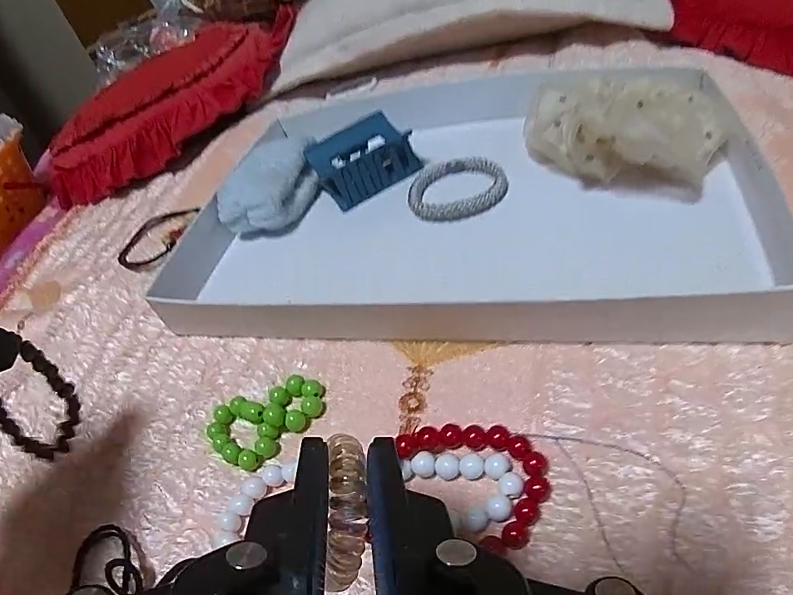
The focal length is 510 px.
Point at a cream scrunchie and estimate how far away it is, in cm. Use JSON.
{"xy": [622, 133], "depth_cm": 21.6}
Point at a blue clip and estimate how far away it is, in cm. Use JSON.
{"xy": [364, 171], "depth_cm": 31.1}
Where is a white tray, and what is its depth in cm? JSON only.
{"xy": [498, 308], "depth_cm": 19.6}
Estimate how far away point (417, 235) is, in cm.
28.0
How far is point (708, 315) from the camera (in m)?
0.16
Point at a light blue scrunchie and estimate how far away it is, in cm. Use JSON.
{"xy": [265, 200], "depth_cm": 31.6}
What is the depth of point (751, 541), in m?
0.12
